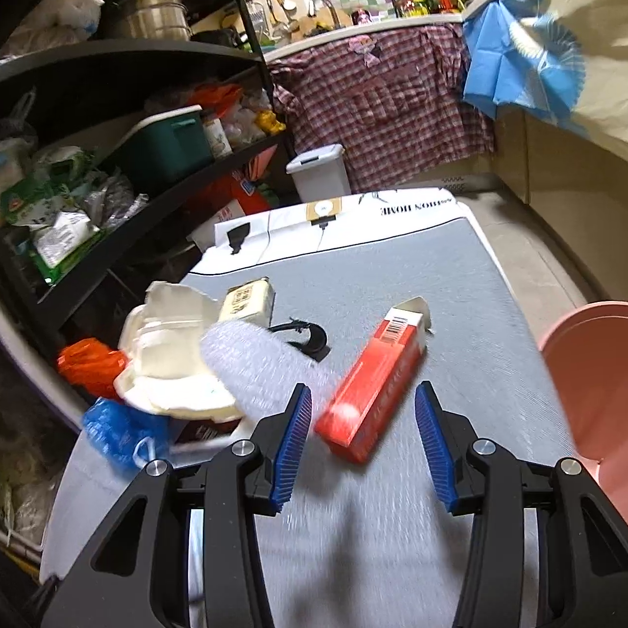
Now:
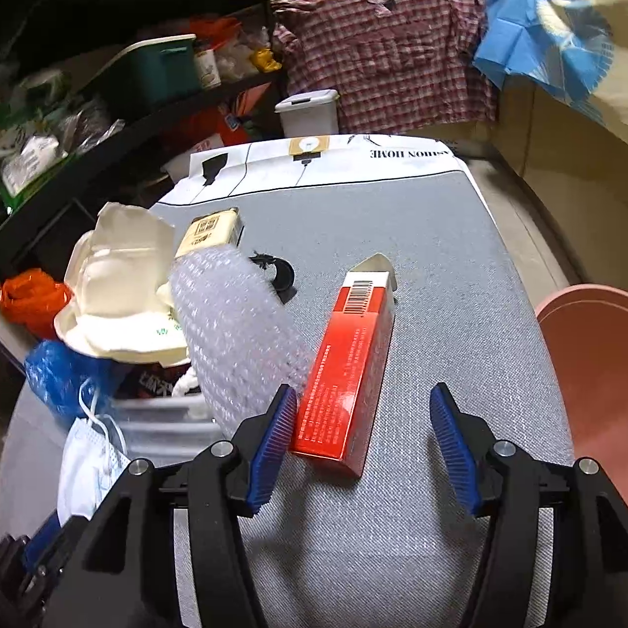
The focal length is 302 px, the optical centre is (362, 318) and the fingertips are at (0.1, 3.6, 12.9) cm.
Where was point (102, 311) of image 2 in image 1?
[157, 373]
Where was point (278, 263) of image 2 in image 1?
[312, 327]
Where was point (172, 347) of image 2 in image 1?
[224, 405]
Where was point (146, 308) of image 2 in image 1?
[197, 371]
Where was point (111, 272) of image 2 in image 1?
[162, 340]
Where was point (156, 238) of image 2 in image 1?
[201, 311]
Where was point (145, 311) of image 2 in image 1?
[196, 373]
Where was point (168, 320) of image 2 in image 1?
[217, 382]
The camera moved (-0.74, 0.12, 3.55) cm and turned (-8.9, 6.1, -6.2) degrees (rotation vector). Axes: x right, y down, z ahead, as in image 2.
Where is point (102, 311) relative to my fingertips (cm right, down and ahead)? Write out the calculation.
Match in image 1: (157, 373)
Lens distortion: too large to triangulate
Estimated depth ≈ 16.0 cm
Right of the camera ≈ -19.0 cm
Down from the camera ≈ -0.6 cm
From the fingertips = (right, down, depth) - fingertips = (-19.0, -0.6, 16.0) - (0.1, 3.6, 12.9) = (-19.1, -4.2, 3.1) cm
Would closing now pinch that exact spot? no
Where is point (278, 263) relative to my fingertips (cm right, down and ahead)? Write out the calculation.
Match in image 1: (312, 327)
Lens distortion: small
Corrected for the turn = (312, 327) rotated by (8.9, -6.1, 6.2) degrees = (280, 272)
Shift in y = 272 - 263 = 9 px, too small to triangulate
Estimated depth ≈ 21.0 cm
Right of the camera ≈ -6.0 cm
Down from the camera ≈ -4.0 cm
From the fingertips = (right, down, depth) - fingertips = (-6.0, -4.0, 21.0) - (0.1, 3.6, 12.9) = (-6.1, -7.6, 8.1) cm
Would closing now pinch that exact spot? no
